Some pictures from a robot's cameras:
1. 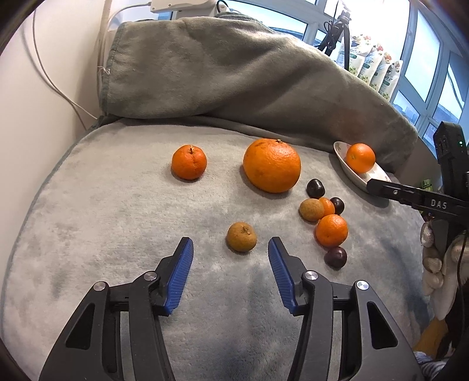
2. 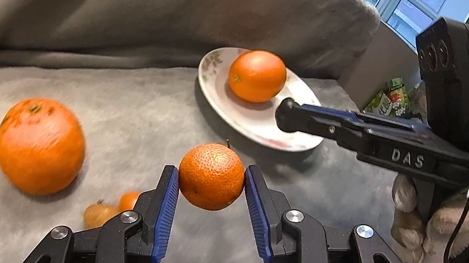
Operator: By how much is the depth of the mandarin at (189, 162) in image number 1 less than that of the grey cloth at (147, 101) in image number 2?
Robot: 5.3 centimetres.
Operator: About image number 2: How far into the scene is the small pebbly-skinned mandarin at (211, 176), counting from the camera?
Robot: 11.1 centimetres.
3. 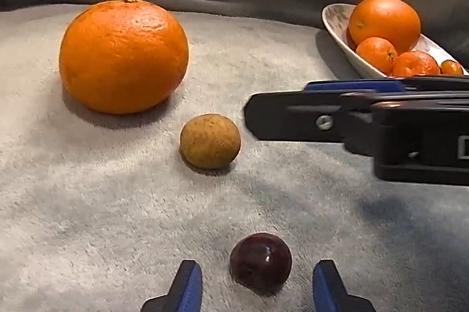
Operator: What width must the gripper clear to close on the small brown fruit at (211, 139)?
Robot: 2.9 centimetres.
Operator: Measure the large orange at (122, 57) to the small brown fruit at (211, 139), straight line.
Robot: 5.7 centimetres.
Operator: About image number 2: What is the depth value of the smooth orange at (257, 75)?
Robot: 26.3 centimetres.
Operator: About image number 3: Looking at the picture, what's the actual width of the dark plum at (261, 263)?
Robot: 2.4 centimetres.
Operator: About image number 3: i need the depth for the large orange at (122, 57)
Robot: 14.2 centimetres.
